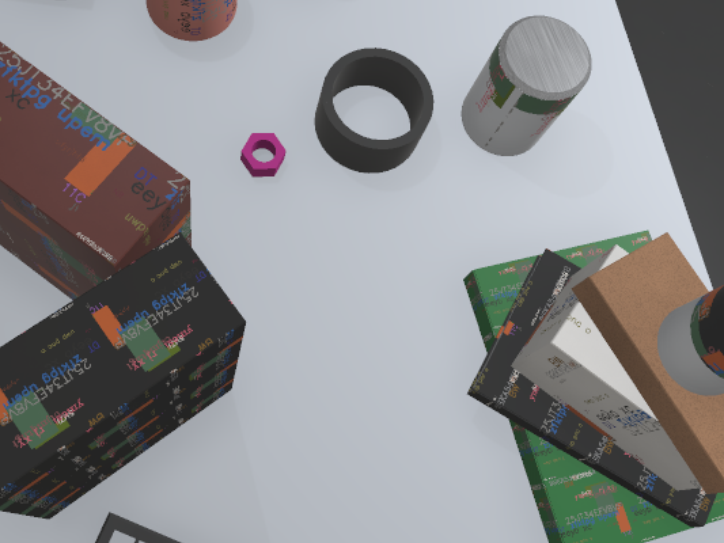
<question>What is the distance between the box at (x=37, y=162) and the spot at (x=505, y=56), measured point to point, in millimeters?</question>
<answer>about 367 mm</answer>
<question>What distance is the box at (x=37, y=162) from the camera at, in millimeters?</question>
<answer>about 470 mm</answer>
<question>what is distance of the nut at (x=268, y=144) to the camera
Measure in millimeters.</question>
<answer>about 725 mm</answer>
